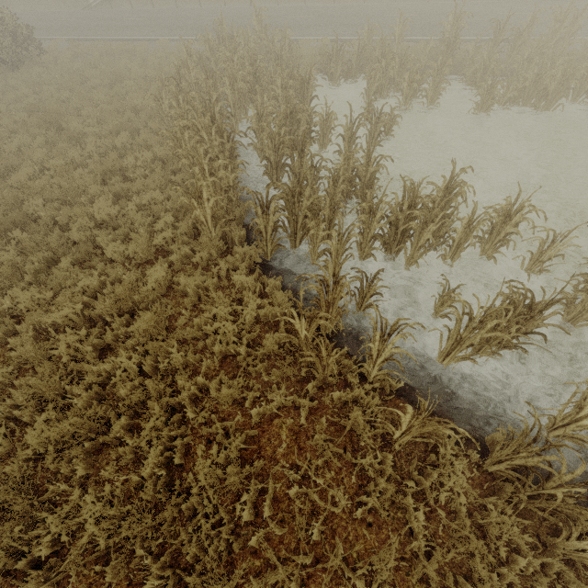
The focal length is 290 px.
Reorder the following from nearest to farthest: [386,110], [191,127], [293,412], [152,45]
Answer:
[293,412] < [191,127] < [386,110] < [152,45]

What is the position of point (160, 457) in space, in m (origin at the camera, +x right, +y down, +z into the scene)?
(-1.89, 2.32, 4.16)

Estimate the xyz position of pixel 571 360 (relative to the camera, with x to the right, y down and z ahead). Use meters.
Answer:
(4.97, 1.20, 5.28)

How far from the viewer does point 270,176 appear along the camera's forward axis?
26.8 ft

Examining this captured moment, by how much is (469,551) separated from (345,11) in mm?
24757

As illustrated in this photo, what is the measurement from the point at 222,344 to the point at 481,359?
472 cm

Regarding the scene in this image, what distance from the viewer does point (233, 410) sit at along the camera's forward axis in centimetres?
479

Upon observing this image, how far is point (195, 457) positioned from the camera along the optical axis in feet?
14.5

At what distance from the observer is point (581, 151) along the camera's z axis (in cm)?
955

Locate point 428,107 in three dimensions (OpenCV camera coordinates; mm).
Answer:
(4954, -6881, 10820)

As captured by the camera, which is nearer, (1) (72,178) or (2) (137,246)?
(2) (137,246)

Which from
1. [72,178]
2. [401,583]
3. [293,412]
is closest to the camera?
[401,583]

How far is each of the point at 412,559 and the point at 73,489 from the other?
4.49 m

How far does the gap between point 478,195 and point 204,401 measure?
29.7 ft

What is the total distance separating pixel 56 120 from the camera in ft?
36.0

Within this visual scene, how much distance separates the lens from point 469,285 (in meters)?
6.40

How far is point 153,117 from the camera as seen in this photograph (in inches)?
406

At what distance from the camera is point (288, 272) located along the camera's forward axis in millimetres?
6535

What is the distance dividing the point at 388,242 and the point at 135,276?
217 inches

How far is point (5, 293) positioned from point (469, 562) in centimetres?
952

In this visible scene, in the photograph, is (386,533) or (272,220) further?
(272,220)

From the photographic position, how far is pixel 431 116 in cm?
1158

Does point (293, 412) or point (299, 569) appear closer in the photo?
point (299, 569)
